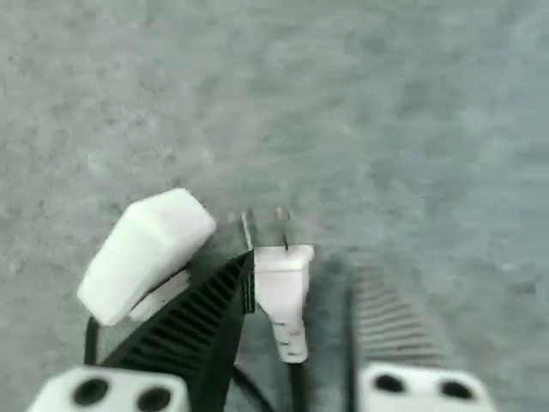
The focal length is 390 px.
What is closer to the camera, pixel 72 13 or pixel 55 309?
pixel 72 13

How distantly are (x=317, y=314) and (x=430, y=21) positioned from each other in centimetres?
6.5

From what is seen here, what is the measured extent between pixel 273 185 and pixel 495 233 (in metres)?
0.045

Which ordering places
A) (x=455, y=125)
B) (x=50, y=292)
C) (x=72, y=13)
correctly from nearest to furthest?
(x=455, y=125) < (x=72, y=13) < (x=50, y=292)

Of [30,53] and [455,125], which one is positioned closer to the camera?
[455,125]

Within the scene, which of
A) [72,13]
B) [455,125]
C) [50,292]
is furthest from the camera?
[50,292]

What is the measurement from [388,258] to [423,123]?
29 mm

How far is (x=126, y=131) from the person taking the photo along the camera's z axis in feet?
0.319

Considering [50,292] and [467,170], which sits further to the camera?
[50,292]

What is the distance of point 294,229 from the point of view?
8.8cm

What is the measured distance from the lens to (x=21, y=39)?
0.335 ft

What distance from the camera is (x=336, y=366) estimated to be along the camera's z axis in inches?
3.65

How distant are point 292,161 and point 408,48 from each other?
0.031 metres

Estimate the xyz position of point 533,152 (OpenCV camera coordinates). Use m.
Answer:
(0.046, -0.010, 0.069)

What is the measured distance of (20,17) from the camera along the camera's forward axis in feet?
0.330

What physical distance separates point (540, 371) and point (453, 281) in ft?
0.082

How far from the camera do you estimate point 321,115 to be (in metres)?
0.080

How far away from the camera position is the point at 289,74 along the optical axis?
8.0cm

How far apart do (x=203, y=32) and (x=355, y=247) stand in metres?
0.057

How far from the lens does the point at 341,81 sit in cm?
7.7

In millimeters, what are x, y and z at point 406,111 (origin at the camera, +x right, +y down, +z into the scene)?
(25, -18, 74)

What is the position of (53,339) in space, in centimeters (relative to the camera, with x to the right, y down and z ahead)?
(-7.1, 4.3, 12.6)

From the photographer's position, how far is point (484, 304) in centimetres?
7.8
